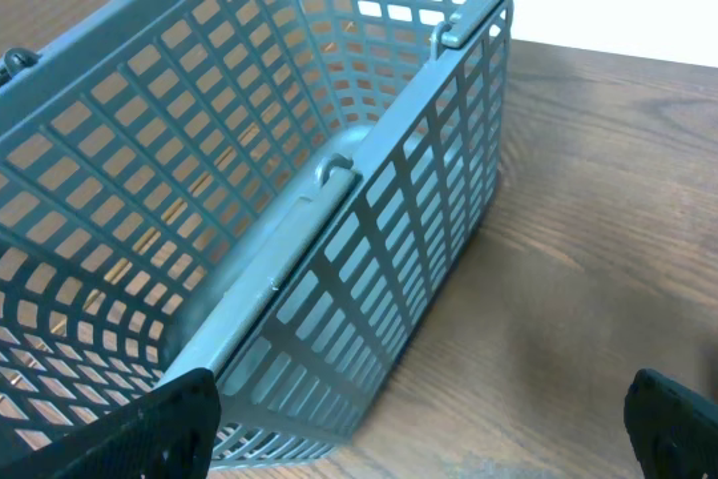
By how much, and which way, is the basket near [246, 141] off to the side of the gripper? Should be 0.183 meters to the left.
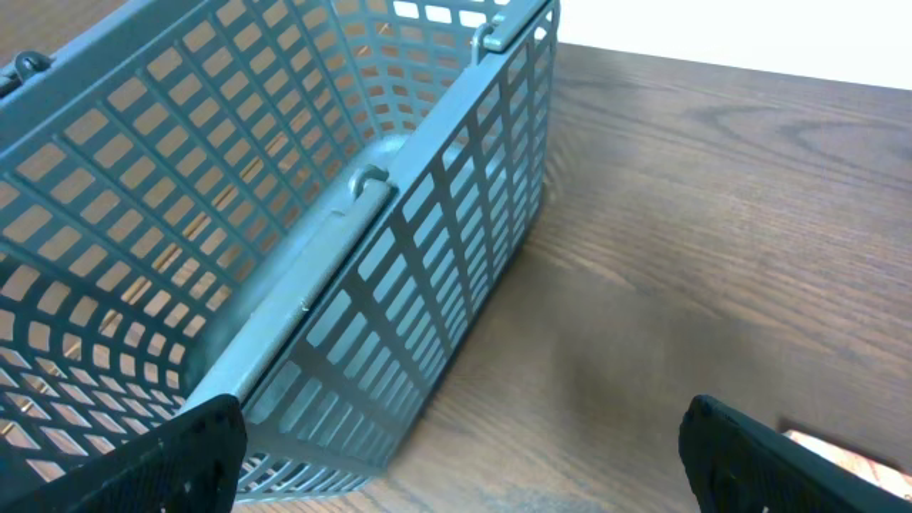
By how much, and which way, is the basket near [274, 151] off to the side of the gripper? Should be 0.183 meters to the left.
